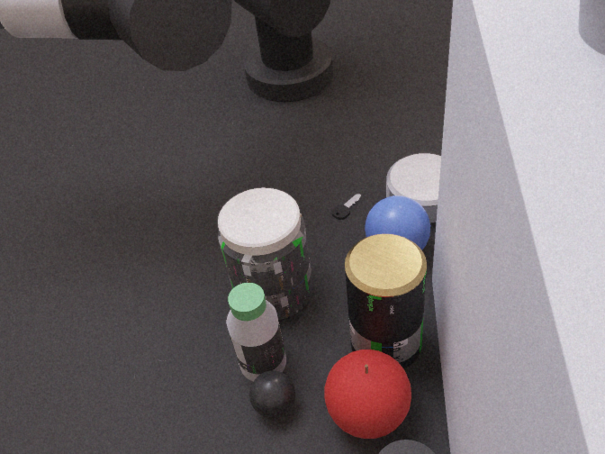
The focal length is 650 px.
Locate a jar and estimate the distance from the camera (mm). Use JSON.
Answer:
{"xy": [267, 247], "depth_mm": 560}

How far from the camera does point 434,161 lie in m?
0.724

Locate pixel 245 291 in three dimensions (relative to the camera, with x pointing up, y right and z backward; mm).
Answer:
(-54, -48, -539)

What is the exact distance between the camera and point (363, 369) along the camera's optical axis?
515 millimetres

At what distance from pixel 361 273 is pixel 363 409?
0.106 m

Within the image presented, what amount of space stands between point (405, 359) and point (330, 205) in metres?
0.229

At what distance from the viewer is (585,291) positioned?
0.217 metres

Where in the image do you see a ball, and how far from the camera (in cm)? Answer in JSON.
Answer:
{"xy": [272, 394], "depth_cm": 54.1}

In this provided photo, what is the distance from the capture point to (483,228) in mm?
341

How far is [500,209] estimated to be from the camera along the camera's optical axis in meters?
0.296

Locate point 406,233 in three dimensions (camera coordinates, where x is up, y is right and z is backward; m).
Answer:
(-0.007, 0.102, -0.629)

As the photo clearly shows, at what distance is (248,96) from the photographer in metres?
0.905

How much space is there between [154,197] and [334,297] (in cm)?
26.8

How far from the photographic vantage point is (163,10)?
20.77 inches

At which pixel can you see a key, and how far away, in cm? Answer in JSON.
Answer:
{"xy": [345, 209], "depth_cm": 73.0}

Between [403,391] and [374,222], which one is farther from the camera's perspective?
[374,222]

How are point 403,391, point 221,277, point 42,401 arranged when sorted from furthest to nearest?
point 221,277
point 42,401
point 403,391

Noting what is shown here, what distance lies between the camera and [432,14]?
1.012 metres

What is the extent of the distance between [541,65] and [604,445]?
0.631 ft

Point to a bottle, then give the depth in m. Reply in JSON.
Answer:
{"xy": [255, 331], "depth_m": 0.540}
